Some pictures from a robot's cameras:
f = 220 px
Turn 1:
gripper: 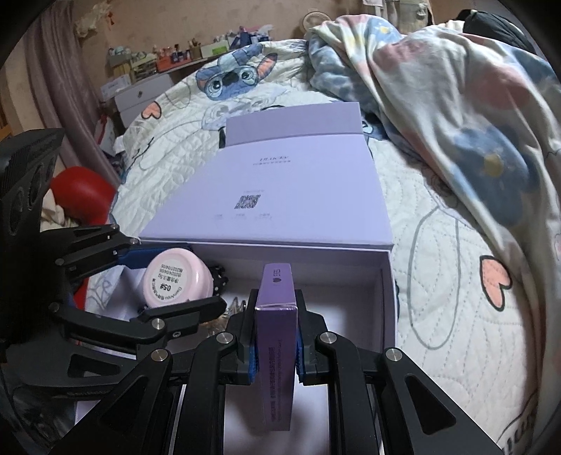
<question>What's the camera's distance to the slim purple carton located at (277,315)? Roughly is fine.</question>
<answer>approximately 7 cm</answer>
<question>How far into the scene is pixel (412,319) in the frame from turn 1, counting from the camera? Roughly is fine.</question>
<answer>approximately 14 cm</answer>
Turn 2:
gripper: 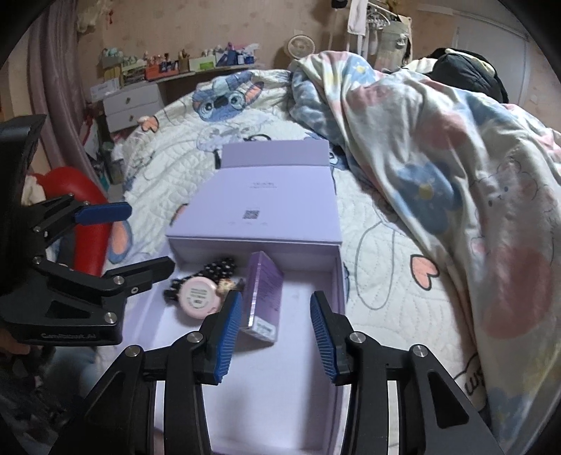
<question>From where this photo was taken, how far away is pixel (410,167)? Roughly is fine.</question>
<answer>approximately 31 cm</answer>
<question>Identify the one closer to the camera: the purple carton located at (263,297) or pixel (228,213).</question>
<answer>the purple carton located at (263,297)</answer>
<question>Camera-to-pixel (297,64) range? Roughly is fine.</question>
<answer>approximately 57 cm</answer>
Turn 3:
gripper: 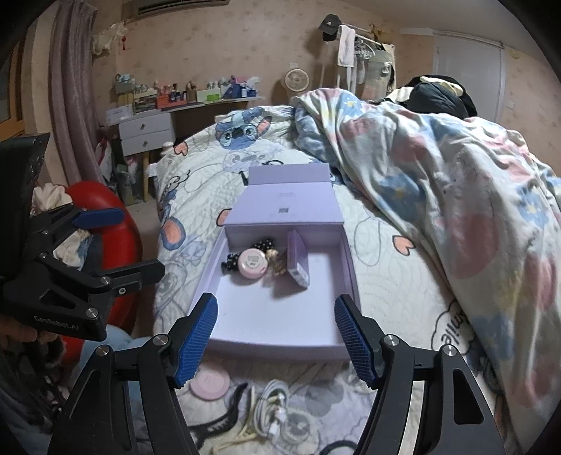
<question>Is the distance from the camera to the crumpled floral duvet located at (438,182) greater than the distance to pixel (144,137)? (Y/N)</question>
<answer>N</answer>
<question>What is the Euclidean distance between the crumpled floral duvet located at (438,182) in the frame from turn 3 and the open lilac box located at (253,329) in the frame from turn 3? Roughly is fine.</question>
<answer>approximately 46 cm</answer>
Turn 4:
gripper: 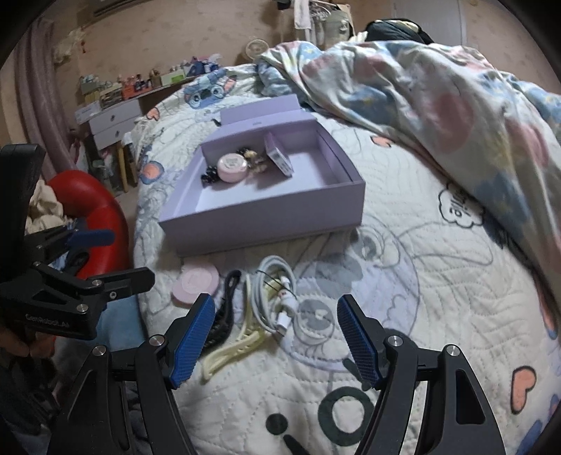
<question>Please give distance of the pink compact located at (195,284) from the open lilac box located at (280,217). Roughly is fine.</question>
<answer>approximately 11 cm</answer>
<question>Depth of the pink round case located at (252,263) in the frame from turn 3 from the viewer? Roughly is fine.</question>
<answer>approximately 35 cm</answer>
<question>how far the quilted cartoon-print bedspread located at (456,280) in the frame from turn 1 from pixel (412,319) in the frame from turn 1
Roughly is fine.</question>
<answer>approximately 6 cm</answer>
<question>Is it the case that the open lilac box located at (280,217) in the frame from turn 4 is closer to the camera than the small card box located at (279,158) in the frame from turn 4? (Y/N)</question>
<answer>Y</answer>
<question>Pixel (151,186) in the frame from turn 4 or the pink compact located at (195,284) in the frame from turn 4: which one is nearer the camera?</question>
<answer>the pink compact located at (195,284) in the frame from turn 4</answer>
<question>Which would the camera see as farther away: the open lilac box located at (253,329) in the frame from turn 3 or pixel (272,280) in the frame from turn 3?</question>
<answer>pixel (272,280) in the frame from turn 3</answer>
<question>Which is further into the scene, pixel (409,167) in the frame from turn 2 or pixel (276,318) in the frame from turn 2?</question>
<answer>pixel (409,167) in the frame from turn 2</answer>
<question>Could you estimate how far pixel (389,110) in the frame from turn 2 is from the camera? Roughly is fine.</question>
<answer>approximately 35 cm</answer>
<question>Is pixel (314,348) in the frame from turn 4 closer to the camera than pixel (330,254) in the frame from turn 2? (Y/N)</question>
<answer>Y</answer>
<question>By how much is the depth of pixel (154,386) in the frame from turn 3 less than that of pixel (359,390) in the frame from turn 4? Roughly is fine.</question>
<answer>8 cm</answer>
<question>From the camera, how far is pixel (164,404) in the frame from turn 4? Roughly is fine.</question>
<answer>approximately 4 cm</answer>
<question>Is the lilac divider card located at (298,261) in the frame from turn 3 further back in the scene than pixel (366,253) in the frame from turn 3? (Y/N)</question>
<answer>N</answer>
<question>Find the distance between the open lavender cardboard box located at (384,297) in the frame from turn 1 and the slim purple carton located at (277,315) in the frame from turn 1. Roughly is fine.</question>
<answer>approximately 8 cm</answer>
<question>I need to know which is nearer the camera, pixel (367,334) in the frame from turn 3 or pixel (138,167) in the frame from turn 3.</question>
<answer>pixel (367,334) in the frame from turn 3</answer>
